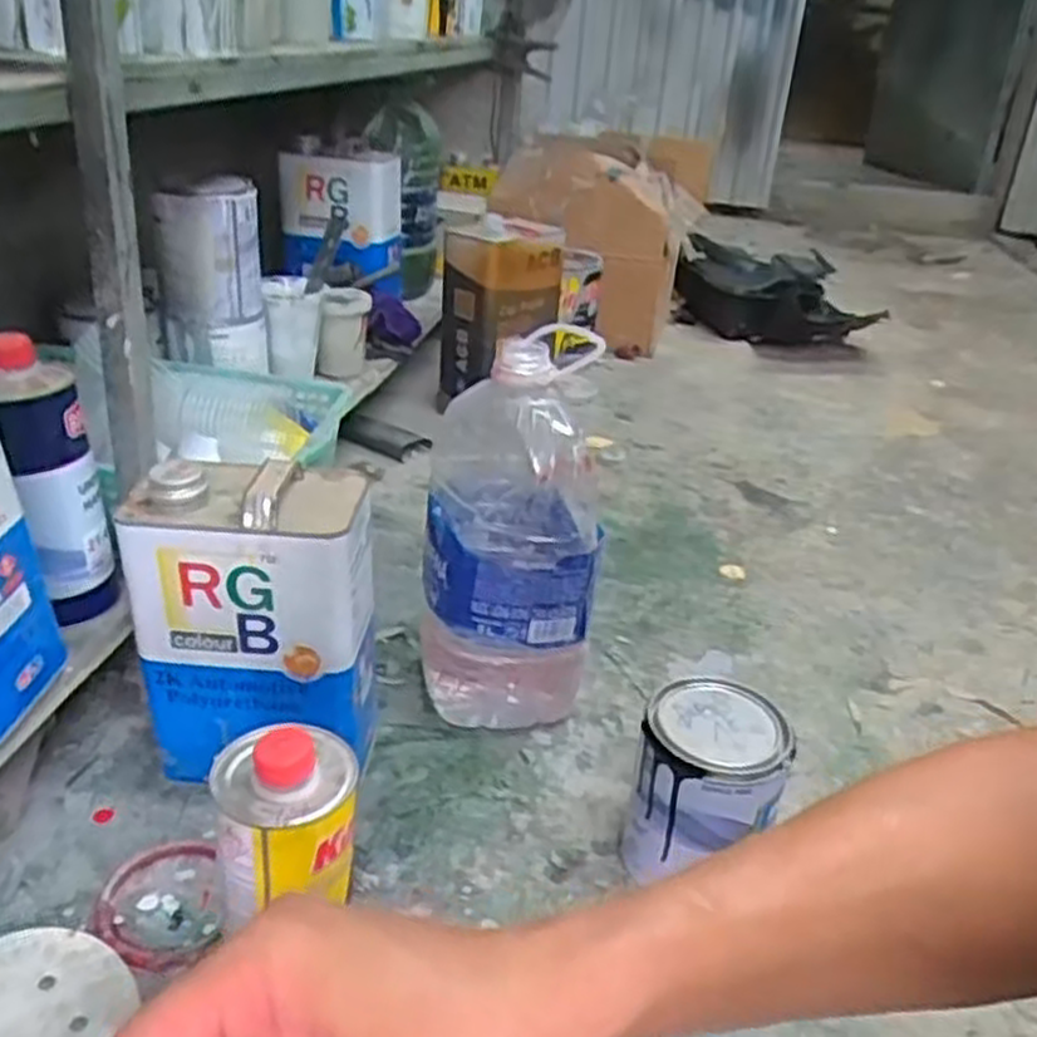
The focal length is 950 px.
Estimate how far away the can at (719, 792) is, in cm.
69.3
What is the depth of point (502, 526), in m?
0.752
